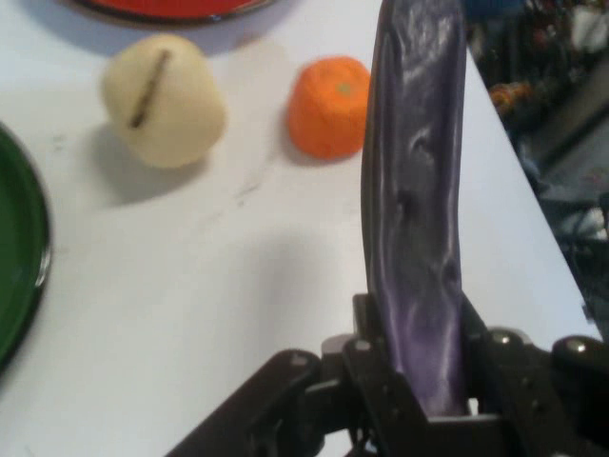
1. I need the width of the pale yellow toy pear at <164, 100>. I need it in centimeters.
6.4 centimeters.
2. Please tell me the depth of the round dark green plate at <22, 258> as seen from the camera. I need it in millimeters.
333 millimeters.
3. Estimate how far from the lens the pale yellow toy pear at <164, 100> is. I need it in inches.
12.4 inches.
